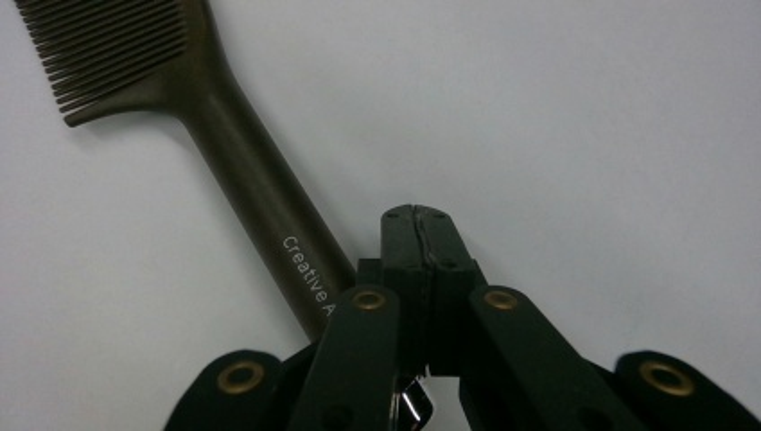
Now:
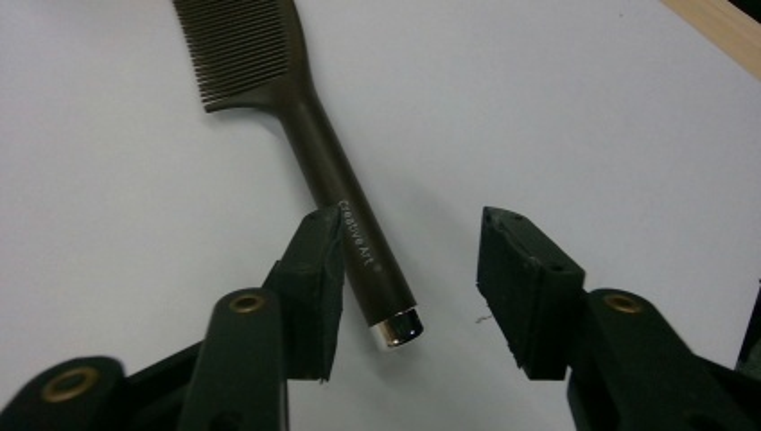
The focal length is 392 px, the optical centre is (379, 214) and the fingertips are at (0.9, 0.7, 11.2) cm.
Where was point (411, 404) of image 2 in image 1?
out of view
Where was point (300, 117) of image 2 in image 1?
[213, 116]
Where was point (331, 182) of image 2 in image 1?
[270, 208]
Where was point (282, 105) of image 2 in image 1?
[183, 101]
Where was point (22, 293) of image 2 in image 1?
out of view
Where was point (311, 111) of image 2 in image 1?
[228, 105]
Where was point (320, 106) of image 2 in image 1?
[241, 96]
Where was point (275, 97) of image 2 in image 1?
[171, 91]
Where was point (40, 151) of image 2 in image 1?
out of view
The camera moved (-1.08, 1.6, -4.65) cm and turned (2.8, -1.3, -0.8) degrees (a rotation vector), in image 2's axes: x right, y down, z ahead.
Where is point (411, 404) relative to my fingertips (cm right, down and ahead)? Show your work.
In image 1: out of view, so can't triangulate
Depth by eye ≈ 14.1 cm
Right of the camera = (x − centre x) × depth / focal length = (411 − 379) × 14.1 / 392 = 1.2 cm
Down from the camera = (y − centre y) × depth / focal length = (404 − 214) × 14.1 / 392 = 6.8 cm
Offset = (right, down, depth) − fingertips = (1.2, 6.8, 14.1) − (0.9, 0.7, 11.2) = (0.3, 6.1, 2.9) cm
Is that point where the fingertips would close? no
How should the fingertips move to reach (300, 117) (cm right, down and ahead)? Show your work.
In image 1: (213, 116)
Lens distortion: small
Without the rotation = (213, 116) rotated by (-2.8, 1.3, 0.8) degrees = (226, 135)
Disparity in x = 226 − 300 = -74 px
Pixels from centre = 226 − 379 = -153 px
Depth = (focal length × move right − pixels from centre × move ahead) / disparity = (392 × (-1.08) − (-153) × (-4.65)) / (-74) = (-423.36 − 711.45) / (-74) = -1134.81 / (-74) = 15.3 cm
Right of the camera = (x − centre x) × depth / focal length = (300 − 379) × 15.3 / 392 = -3.1 cm
Down from the camera = (y − centre y) × depth / focal length = (117 − 214) × 15.3 / 392 = -3.8 cm
Offset = (right, down, depth) − fingertips = (-3.1, -3.8, 15.3) − (0.9, 0.7, 11.2) = (-4.0, -4.5, 4.1) cm
Is that point where the fingertips would close? no
